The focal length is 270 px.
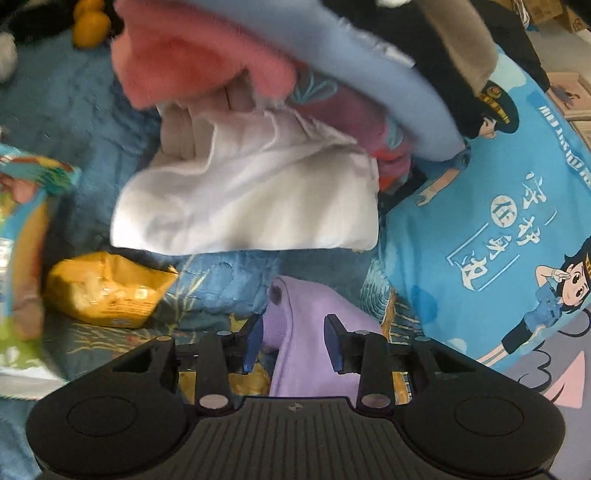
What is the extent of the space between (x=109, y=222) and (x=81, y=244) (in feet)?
0.073

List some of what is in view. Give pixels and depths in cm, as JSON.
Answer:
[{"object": "yellow packet", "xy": [111, 295], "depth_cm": 13.0}, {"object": "blue cartoon pillow", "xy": [499, 222], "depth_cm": 24.5}]

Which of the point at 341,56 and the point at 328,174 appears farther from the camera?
the point at 328,174

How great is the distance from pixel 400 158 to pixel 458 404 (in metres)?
0.269

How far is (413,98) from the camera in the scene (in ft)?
0.625

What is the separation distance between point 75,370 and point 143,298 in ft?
0.204

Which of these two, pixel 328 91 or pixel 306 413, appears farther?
pixel 328 91

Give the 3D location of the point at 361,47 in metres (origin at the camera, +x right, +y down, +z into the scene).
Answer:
(0.043, -0.138, 0.138)

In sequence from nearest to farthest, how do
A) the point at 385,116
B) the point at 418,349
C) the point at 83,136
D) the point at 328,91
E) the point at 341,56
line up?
the point at 418,349
the point at 83,136
the point at 341,56
the point at 328,91
the point at 385,116

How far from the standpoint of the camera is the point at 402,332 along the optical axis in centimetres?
32.5

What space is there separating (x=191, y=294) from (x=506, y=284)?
336mm

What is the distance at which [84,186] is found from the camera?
0.119 meters

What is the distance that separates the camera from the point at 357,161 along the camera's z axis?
0.739 ft

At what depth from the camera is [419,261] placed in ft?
0.999

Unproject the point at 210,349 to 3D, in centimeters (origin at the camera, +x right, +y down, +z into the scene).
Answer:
(-2.7, 2.9, 8.0)

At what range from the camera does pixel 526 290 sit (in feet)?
0.833

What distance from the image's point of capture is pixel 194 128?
0.484ft

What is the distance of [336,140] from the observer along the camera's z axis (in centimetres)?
20.8
